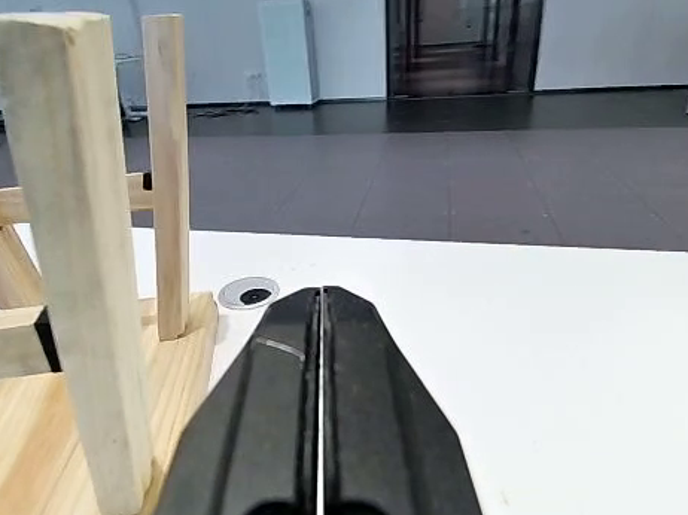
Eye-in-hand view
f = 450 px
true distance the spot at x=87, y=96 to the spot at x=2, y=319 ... 9 cm.
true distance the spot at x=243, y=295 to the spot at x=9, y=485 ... 22 cm.
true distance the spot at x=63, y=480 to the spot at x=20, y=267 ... 15 cm.
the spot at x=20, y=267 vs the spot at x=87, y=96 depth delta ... 17 cm.
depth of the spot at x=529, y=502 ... 23 cm.
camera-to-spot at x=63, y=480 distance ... 23 cm.
